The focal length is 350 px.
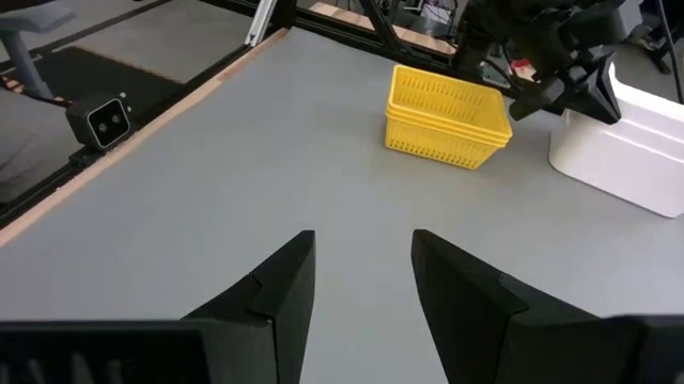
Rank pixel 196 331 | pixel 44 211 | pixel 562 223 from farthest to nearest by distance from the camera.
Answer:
pixel 562 223 → pixel 44 211 → pixel 196 331

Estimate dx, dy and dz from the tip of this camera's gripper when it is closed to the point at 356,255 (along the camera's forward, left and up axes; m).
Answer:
(0.231, -0.005, -0.046)

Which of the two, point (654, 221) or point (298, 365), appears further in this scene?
point (654, 221)

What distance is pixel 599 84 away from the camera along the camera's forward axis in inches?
15.01

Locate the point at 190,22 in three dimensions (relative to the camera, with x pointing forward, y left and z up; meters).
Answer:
(2.413, 1.045, 1.165)

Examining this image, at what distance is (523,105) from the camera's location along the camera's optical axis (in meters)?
0.39

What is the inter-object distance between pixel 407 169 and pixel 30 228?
38.8 cm

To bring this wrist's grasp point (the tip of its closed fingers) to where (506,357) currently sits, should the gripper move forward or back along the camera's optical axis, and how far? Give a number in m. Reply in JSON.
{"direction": "back", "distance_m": 0.048}

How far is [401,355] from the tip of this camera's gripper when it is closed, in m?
0.21

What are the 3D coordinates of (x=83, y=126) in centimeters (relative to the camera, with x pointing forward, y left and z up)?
(34.1, 25.4, 6.3)

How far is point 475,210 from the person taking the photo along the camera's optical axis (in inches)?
16.22

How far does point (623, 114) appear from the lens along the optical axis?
397mm

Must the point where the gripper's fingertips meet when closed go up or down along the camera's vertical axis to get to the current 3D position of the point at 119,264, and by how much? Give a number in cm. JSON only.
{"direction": "down", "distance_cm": 4.5}

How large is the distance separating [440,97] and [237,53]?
1.109ft

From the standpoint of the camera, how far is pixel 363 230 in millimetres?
362

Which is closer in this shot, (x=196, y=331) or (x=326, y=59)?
(x=196, y=331)

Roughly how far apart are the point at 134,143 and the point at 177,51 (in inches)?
81.88

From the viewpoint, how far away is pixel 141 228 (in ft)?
1.05

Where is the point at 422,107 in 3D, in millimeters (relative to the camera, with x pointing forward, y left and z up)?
(516, -121, 122)

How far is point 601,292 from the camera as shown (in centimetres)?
35.8

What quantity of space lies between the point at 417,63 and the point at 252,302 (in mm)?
653

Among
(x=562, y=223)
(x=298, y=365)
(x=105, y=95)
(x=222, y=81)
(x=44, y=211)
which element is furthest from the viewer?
(x=222, y=81)

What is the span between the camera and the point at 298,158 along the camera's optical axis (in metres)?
0.42

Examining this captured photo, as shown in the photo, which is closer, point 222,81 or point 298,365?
point 298,365

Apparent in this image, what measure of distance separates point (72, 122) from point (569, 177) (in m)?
0.61

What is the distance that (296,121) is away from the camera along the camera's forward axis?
1.557 ft
